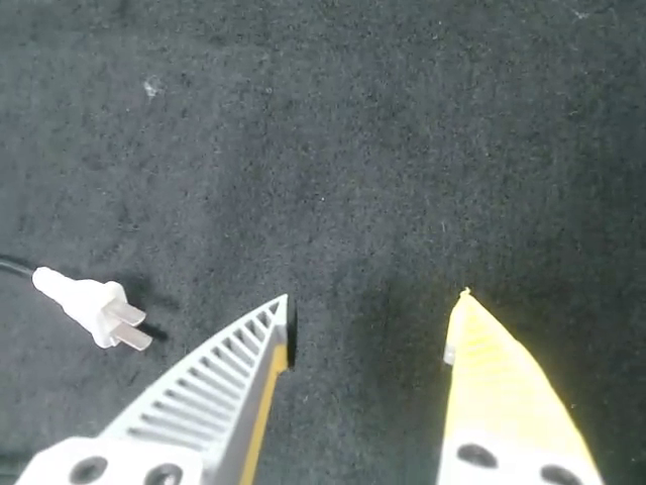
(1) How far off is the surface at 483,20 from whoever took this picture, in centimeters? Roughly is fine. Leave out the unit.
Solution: 18
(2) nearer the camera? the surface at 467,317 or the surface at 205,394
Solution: surface at 205,394
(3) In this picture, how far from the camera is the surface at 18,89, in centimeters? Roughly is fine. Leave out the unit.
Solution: 19
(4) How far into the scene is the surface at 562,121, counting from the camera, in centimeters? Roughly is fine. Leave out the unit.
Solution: 17
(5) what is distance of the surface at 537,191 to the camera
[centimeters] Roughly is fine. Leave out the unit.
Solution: 17
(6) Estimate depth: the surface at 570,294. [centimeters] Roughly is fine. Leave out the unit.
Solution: 16
